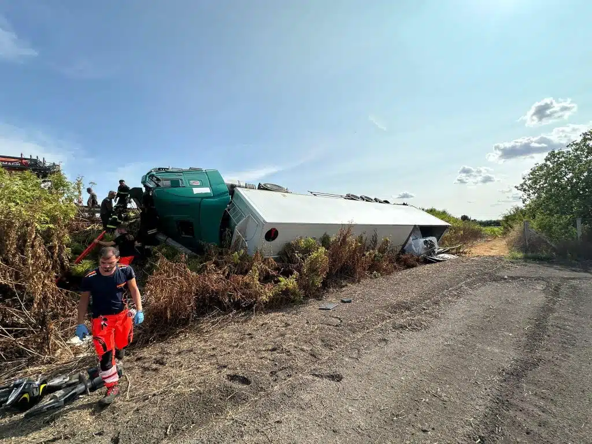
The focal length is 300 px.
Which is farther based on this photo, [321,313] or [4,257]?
[321,313]

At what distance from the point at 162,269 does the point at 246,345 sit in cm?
205

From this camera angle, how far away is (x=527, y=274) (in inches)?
336

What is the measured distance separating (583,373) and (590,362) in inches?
15.4

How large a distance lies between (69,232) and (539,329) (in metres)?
8.76

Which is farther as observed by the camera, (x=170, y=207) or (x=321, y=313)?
(x=170, y=207)

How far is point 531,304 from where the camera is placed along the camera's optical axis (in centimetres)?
571

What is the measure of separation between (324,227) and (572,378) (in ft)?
17.5

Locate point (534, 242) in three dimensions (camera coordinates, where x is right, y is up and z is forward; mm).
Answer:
(10927, -940, 13570)

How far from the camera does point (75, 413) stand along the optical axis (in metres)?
2.59

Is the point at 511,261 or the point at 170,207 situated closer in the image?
the point at 170,207

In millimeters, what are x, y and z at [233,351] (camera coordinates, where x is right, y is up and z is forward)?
(-793, -1649, 3779)

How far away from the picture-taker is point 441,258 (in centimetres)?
1113

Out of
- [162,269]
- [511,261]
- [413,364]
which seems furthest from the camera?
[511,261]

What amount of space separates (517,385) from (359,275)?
16.4 ft

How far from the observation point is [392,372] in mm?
3225

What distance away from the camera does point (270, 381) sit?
3014mm

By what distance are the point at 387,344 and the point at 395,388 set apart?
1058mm

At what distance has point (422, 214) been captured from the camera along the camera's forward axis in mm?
13031

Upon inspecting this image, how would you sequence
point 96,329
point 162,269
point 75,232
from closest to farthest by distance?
1. point 96,329
2. point 162,269
3. point 75,232

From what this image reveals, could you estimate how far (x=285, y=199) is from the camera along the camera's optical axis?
26.4 feet

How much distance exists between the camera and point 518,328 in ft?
14.9

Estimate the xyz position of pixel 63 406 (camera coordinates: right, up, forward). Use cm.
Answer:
(-210, -166, 268)
